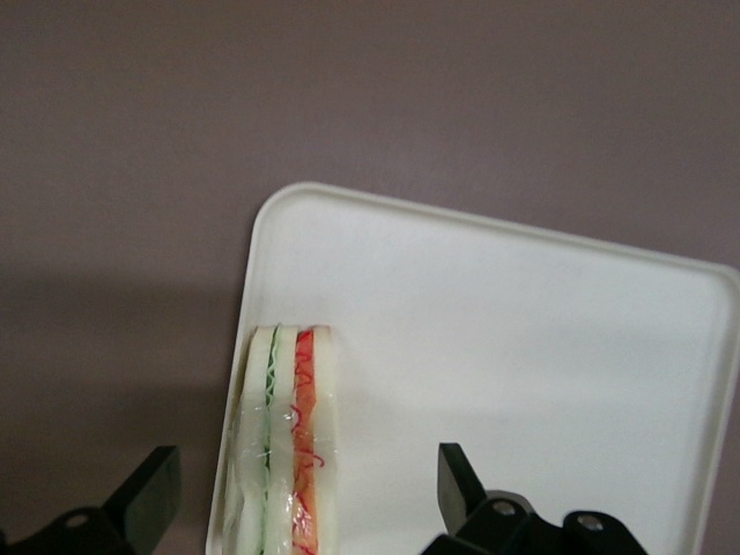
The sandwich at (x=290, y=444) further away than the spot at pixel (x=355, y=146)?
no

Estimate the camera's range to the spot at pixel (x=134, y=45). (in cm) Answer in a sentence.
In camera coordinates, the spot at pixel (x=134, y=45) has a depth of 25.6 cm.

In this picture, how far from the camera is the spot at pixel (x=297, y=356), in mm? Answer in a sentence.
In camera coordinates, the spot at pixel (x=297, y=356) has a depth of 265 mm.

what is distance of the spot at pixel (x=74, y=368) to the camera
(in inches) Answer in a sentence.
Seen from the camera, the spot at pixel (x=74, y=368) lies at a depth of 10.2 in.

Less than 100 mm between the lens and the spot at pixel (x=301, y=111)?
no

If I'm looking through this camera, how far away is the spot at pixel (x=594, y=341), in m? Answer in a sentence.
The estimated depth of the spot at pixel (x=594, y=341) from the camera is 0.326 m.

